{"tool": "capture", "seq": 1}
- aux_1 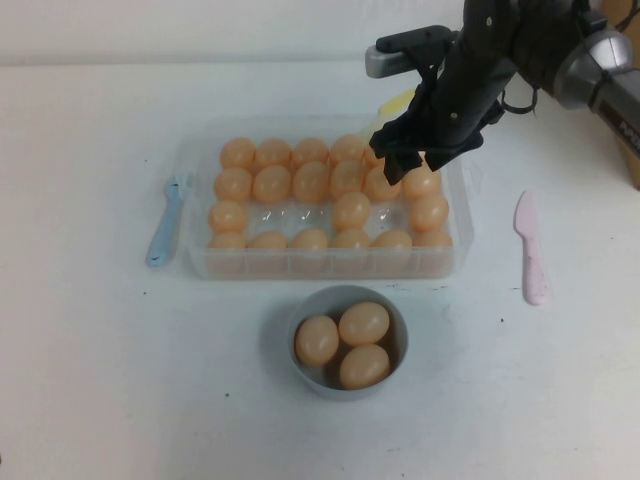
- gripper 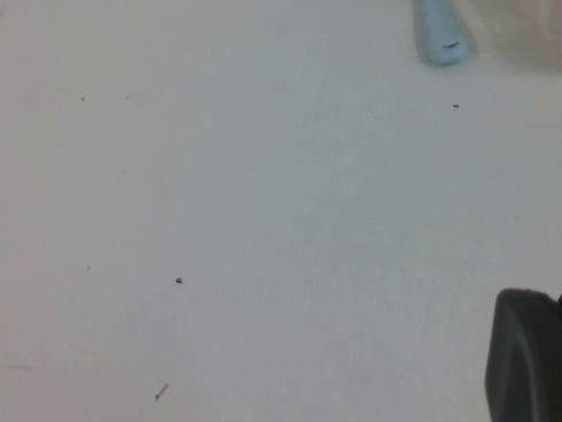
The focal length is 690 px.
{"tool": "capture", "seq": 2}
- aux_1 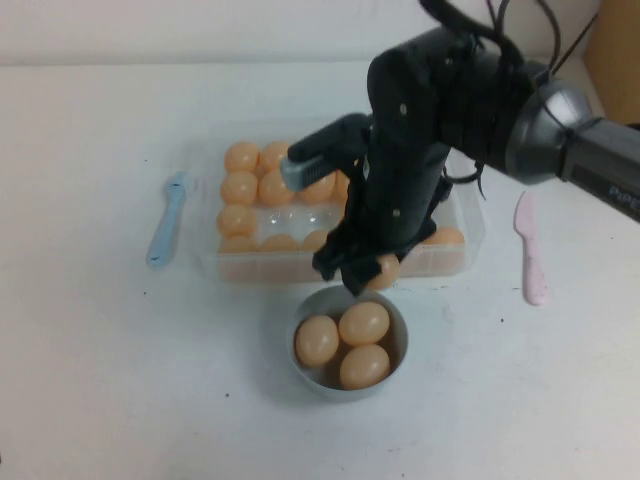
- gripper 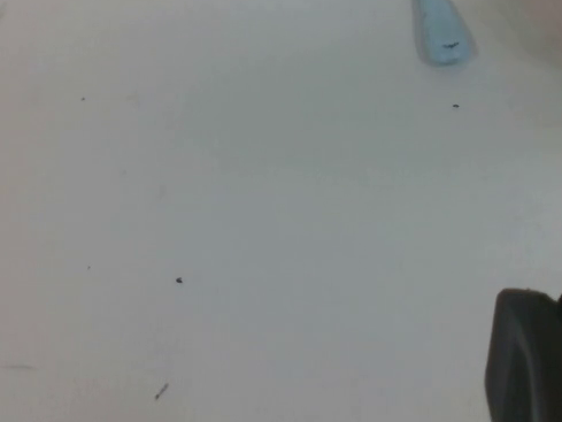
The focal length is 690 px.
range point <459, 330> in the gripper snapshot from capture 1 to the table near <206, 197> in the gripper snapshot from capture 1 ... 13.5 centimetres
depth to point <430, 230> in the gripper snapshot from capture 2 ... 31.6 centimetres
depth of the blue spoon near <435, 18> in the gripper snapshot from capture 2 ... 43.1 centimetres
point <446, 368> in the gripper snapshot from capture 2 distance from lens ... 26.2 centimetres
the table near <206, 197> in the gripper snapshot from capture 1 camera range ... 33.8 centimetres
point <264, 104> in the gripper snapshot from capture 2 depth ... 39.7 centimetres
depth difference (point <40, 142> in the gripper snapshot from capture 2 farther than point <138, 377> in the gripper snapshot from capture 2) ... 11.2 centimetres
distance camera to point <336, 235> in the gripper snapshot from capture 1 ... 31.6 centimetres
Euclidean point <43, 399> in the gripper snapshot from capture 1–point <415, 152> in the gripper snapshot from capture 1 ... 21.1 centimetres
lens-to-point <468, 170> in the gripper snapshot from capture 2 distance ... 34.6 centimetres
